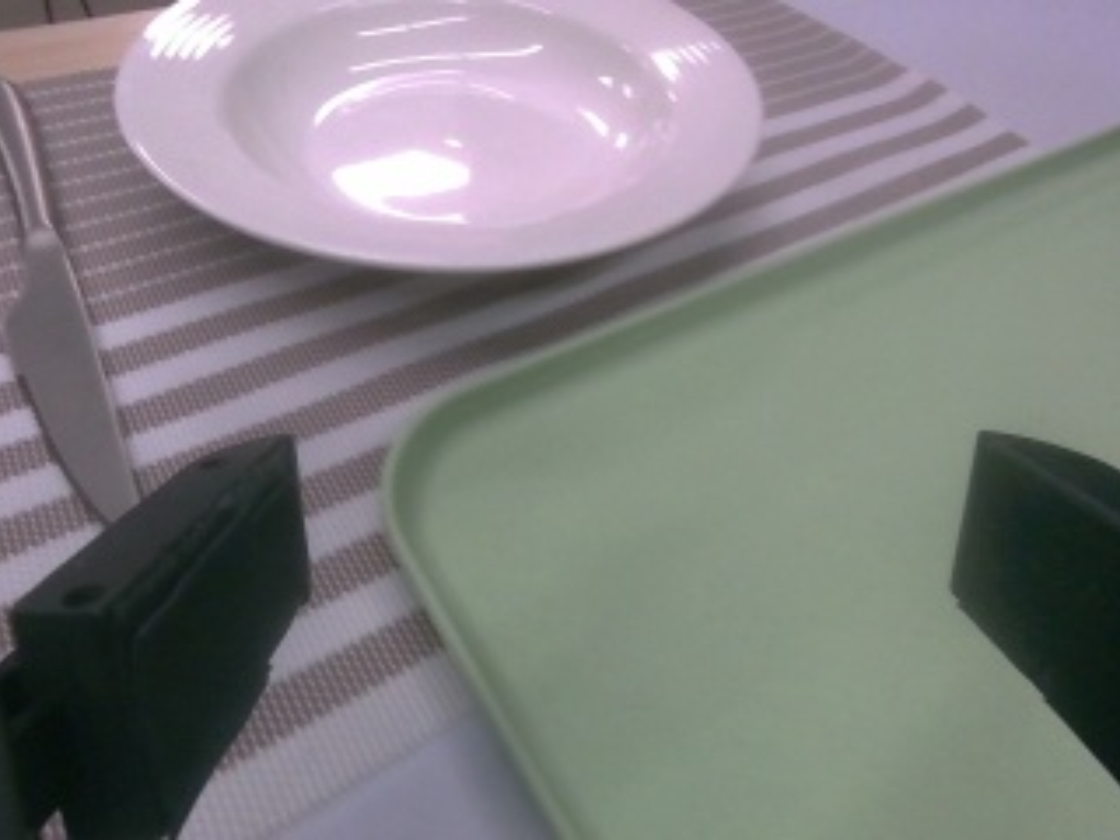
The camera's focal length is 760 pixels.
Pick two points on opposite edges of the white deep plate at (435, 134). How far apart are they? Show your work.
Physical size ≈ 19.3 cm
Edge pixels: (127, 134), (757, 134)
Size in the image = 757 - 127 = 630 px
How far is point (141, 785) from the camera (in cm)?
6.1
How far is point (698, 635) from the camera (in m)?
0.17
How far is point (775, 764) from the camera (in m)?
0.15
